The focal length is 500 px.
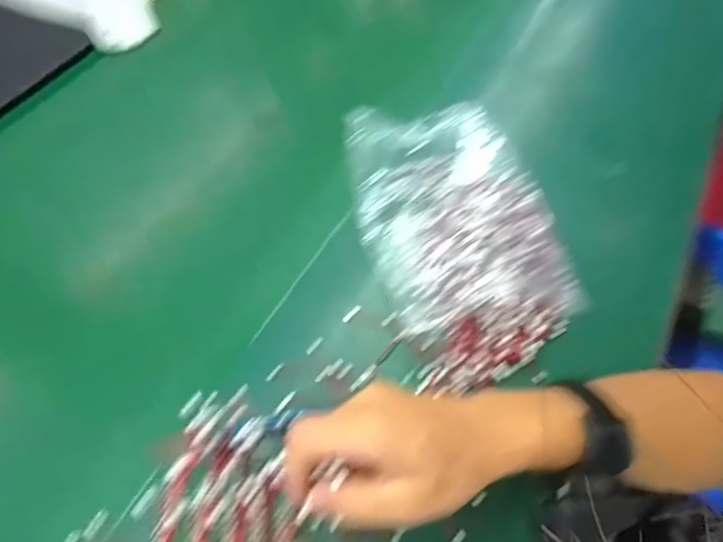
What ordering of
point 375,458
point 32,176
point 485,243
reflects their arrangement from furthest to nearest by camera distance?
1. point 32,176
2. point 485,243
3. point 375,458

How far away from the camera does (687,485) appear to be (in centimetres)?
38.4

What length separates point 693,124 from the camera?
1.132 metres

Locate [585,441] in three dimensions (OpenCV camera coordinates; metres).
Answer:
(0.130, 0.099, 0.270)

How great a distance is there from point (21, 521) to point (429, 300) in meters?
0.627

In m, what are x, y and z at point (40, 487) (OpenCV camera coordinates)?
(-0.412, 0.285, 0.689)

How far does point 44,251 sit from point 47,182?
0.281 ft

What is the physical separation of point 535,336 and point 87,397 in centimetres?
63.5

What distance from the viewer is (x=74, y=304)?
2.361 feet

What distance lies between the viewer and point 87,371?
0.748 metres

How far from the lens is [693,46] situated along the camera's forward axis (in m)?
1.062

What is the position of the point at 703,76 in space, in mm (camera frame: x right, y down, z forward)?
(760, -432, 1067)

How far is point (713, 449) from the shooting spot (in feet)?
1.192

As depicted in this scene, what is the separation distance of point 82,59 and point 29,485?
0.533 metres

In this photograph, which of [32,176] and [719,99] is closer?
[32,176]

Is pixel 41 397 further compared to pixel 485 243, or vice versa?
pixel 41 397

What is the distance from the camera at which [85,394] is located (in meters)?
0.734

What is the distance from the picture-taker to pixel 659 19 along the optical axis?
1.098 meters

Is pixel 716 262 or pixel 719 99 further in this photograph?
pixel 719 99

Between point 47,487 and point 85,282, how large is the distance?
0.276 meters

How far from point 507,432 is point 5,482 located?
2.219 feet

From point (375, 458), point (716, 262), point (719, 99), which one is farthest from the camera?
point (719, 99)

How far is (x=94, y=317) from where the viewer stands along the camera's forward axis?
2.442ft
